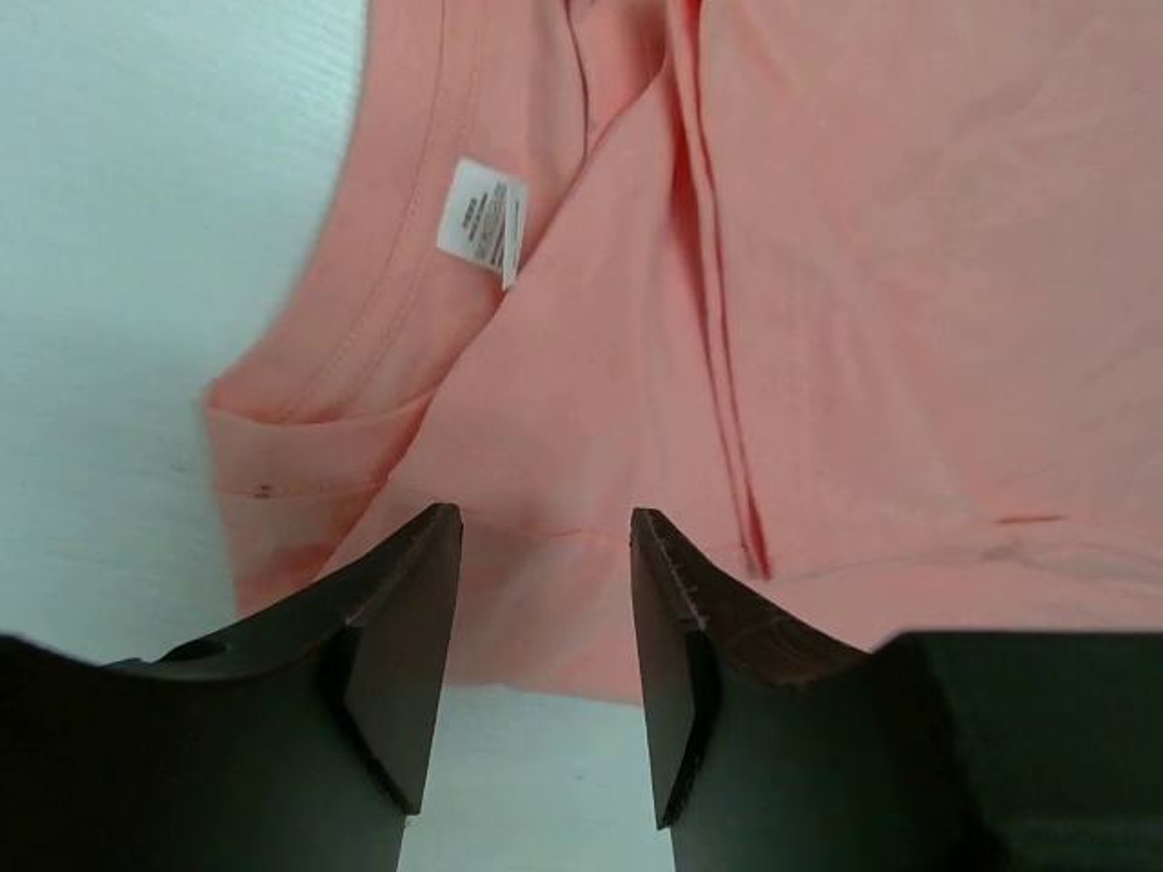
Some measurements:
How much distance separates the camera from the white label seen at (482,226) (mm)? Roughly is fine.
192
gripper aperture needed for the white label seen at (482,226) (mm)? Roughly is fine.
22
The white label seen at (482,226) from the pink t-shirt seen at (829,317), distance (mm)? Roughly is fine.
112
